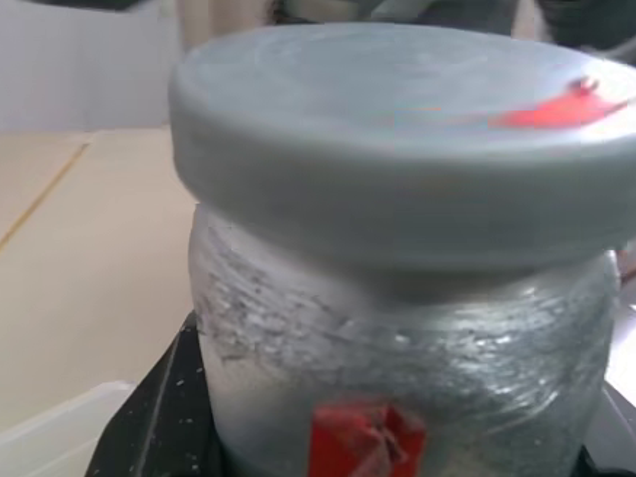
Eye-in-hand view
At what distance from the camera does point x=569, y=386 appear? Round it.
~6 cm.

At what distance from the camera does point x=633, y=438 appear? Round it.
~6 cm.

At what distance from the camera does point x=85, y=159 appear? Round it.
~57 cm.

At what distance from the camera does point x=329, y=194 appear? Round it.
~5 cm.

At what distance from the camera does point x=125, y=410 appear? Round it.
~7 cm.

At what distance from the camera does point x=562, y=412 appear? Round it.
~6 cm.

